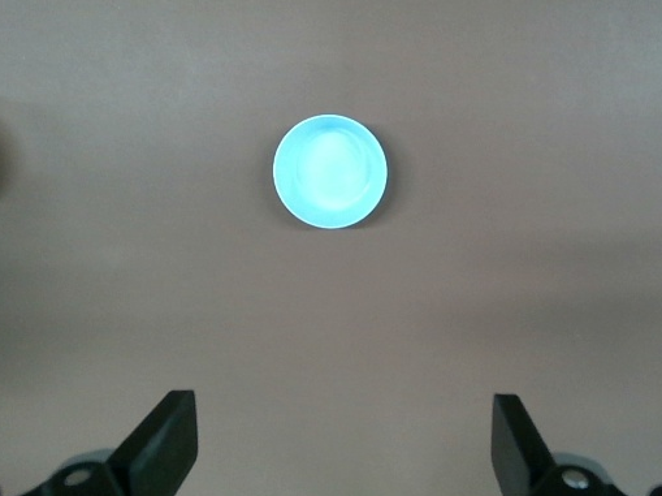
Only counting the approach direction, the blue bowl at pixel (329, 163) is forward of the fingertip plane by 41.6 cm.
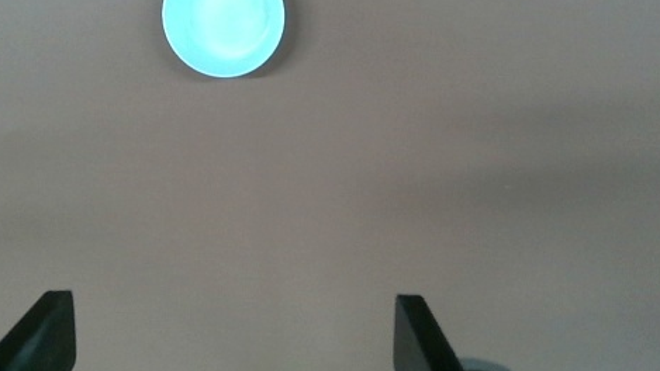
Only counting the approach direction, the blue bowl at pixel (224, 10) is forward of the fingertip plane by 42.0 cm.
